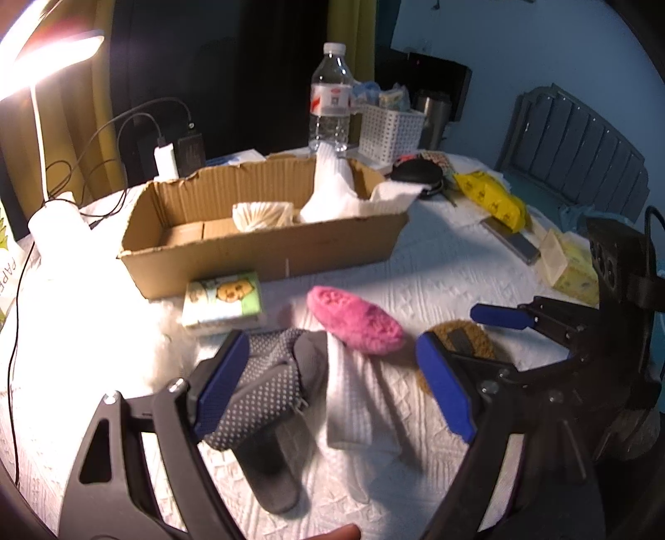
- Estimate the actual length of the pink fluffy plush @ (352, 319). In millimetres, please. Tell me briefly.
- 74 mm or so.
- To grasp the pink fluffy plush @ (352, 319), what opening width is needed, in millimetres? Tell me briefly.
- Around 32 mm, I'd say.
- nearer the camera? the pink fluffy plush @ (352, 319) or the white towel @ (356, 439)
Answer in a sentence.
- The closer one is the white towel.
